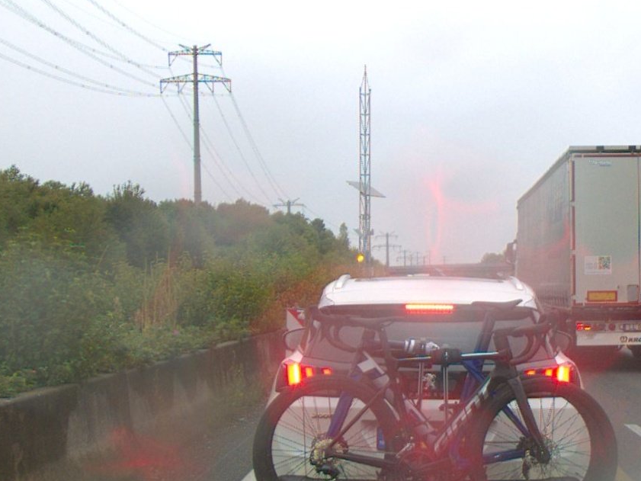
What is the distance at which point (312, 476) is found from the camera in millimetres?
6229

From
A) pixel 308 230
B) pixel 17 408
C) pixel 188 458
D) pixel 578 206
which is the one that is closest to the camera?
pixel 17 408

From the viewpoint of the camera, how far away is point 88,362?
29.8ft

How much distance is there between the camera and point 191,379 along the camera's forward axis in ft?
42.1

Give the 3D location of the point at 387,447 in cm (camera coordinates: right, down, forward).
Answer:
(33, 97, 603)

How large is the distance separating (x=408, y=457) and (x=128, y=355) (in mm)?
5234

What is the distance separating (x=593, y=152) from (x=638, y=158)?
7.90 feet

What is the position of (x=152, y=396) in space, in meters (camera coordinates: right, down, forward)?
(-1.47, 1.33, 11.12)

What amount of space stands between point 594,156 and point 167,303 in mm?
9143

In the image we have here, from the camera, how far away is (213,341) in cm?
1444

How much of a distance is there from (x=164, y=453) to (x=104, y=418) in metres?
1.03

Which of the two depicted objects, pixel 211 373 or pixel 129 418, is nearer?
pixel 129 418

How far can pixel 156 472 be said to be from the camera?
10.2 meters

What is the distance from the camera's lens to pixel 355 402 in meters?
5.74

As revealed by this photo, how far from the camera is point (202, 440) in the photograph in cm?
1229

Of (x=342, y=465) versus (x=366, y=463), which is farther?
(x=366, y=463)

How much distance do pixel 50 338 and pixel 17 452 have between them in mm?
1640

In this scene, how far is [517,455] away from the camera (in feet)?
18.6

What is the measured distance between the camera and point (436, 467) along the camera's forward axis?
17.7ft

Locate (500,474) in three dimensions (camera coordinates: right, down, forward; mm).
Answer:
(877, 1094, 5954)

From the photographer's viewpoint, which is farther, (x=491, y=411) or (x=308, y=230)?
(x=308, y=230)

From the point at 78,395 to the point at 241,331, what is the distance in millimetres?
7986

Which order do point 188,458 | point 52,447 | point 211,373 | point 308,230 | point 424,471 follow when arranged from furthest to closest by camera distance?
point 308,230 > point 211,373 > point 188,458 > point 52,447 > point 424,471
